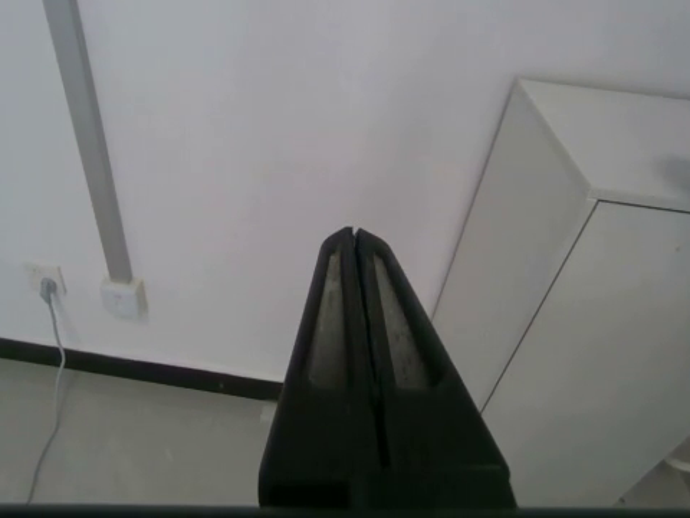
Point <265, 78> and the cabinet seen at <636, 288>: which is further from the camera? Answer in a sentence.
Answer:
Out of point <265, 78> and the cabinet seen at <636, 288>, the one further from the camera is point <265, 78>.
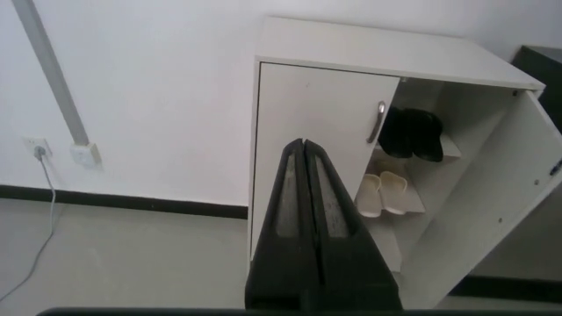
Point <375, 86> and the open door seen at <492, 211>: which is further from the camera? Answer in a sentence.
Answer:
Out of point <375, 86> and the open door seen at <492, 211>, the one further from the camera is the open door seen at <492, 211>.
